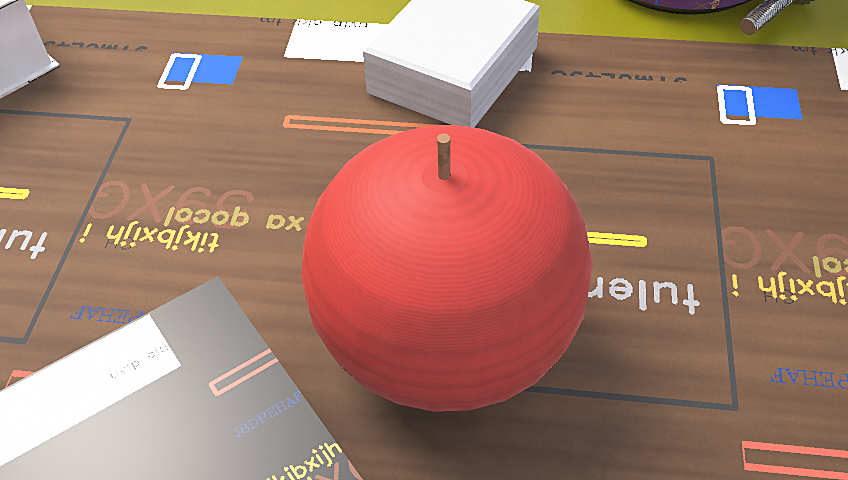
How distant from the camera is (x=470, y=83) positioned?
0.853 feet

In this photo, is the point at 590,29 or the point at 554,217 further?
the point at 590,29

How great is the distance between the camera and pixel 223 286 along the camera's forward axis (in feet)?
0.677

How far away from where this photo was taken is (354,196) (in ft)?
0.610

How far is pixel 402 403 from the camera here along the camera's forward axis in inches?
7.68

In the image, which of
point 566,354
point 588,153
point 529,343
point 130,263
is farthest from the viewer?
point 588,153

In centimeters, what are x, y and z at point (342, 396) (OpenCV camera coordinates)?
(-1.9, 3.7, 21.9)

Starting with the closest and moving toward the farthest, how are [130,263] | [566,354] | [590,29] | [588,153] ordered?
[566,354] → [130,263] → [588,153] → [590,29]

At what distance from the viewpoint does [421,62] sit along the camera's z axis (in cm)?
26.6

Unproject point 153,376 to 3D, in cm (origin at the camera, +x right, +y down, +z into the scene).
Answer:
(-5.6, 2.8, 19.2)

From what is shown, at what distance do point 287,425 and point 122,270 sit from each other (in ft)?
0.279

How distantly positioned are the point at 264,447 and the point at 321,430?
0.45 inches

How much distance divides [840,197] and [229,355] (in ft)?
0.552

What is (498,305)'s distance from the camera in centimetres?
17.6

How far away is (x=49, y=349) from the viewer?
0.230 metres

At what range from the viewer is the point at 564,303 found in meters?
0.184

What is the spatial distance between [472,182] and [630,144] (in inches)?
3.99

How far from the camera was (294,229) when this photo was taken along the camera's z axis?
25.2 cm

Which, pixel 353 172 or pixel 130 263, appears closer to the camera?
pixel 353 172

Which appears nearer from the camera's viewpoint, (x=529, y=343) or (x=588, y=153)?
(x=529, y=343)

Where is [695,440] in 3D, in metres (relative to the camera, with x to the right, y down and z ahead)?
(0.061, 0.045, 0.208)

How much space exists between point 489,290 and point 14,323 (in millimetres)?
131
